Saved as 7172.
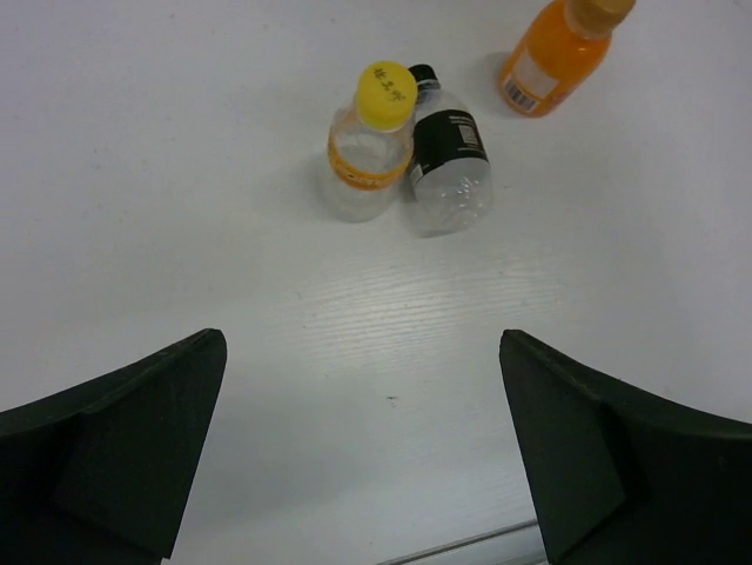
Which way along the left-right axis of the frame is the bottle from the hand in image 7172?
right
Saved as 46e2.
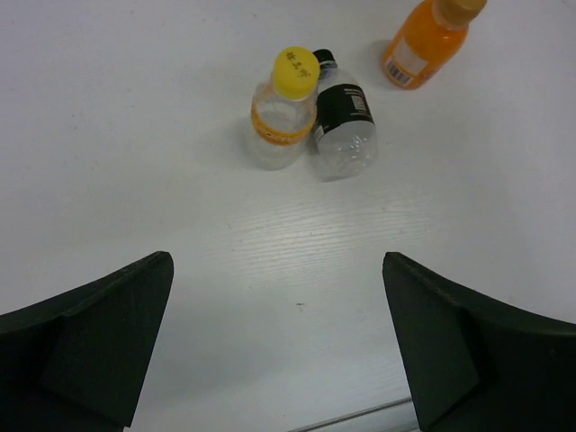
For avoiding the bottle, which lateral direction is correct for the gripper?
left
